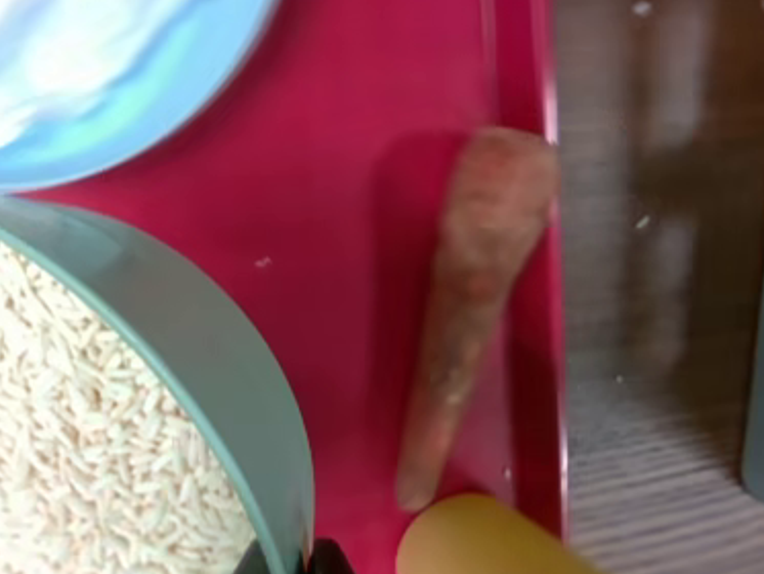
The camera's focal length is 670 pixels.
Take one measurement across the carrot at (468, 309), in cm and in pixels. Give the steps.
Actual size: about 14.4 cm
Endpoints: (411, 508), (519, 132)
Apparent size = sqrt((519 - 411)^2 + (508 - 132)^2) = 391 px
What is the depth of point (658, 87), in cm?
25.2
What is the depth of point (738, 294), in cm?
28.2
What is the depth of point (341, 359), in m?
0.26
